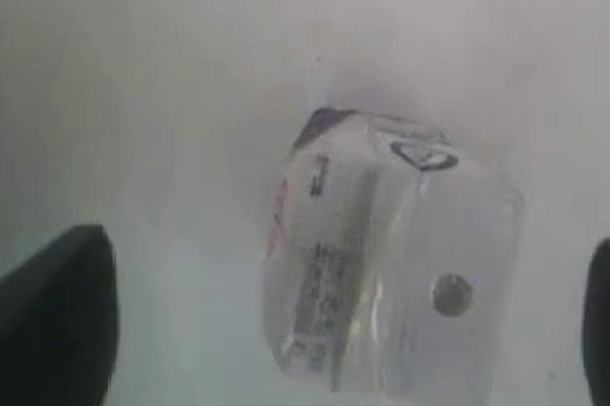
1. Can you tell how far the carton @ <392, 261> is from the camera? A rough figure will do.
About 6 inches.
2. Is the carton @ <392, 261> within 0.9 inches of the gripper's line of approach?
Yes.
